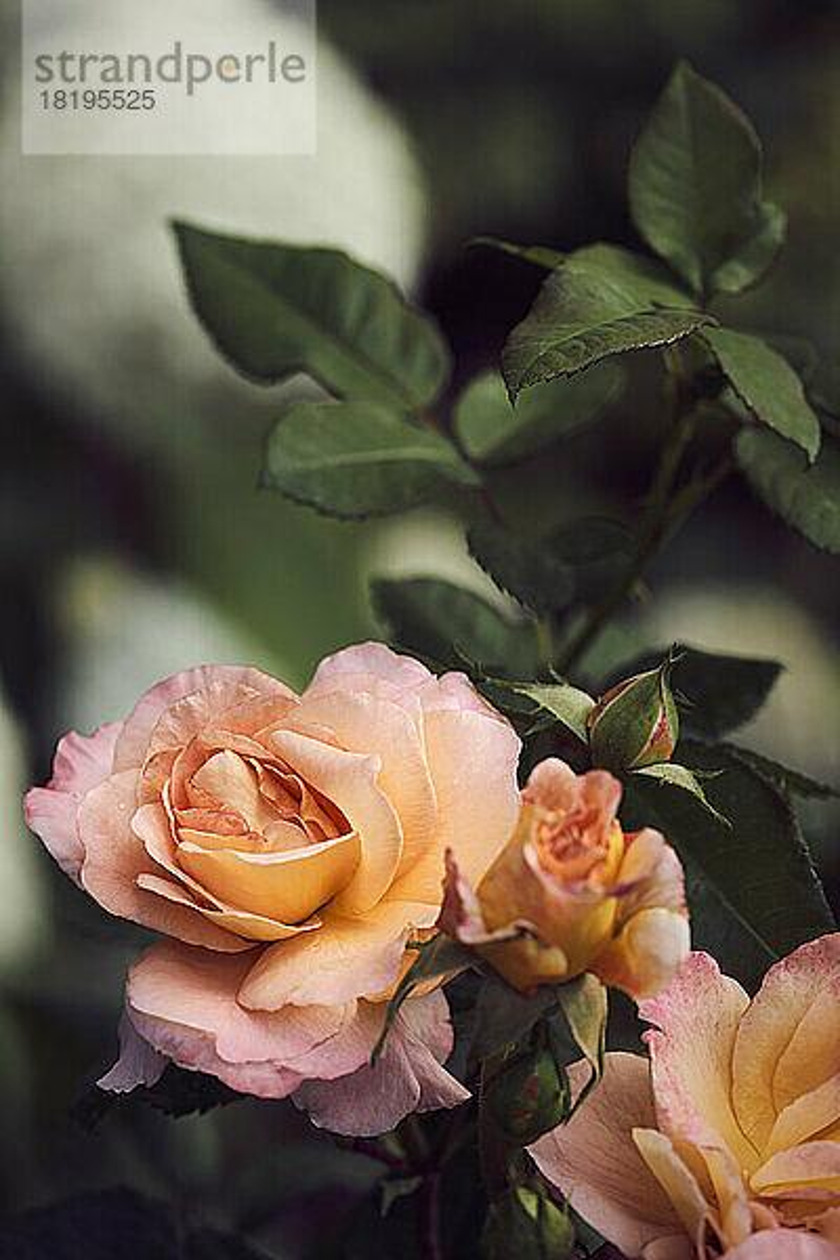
Can you estimate how far the thorny stem located at (658, 511) is from point (17, 1030)?
A: 34 centimetres
B: 6 centimetres
C: 11 centimetres
D: 19 centimetres

A

I need the depth offset of point (17, 1030) relative to the peach rose flower located at (286, 870), please.
A: 37 centimetres
B: 24 centimetres

A

In this picture, how far from the camera is the thorny stem located at (658, 511)?
A: 108 centimetres
B: 56 centimetres

B

What's the depth to the pale pink petal located at (234, 1032)?
A: 22 centimetres
B: 40 centimetres

B

